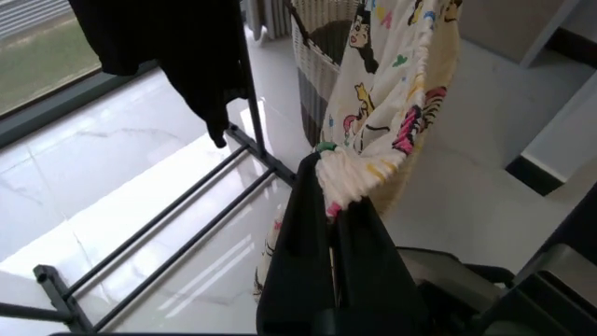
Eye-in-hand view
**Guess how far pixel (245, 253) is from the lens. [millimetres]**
876 mm

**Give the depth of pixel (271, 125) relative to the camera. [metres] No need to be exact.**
1.14 m

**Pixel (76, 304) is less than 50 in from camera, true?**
Yes

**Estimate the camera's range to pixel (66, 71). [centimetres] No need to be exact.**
111 cm

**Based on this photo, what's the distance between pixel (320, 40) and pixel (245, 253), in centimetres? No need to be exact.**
72 cm

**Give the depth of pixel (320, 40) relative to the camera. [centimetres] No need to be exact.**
101 cm

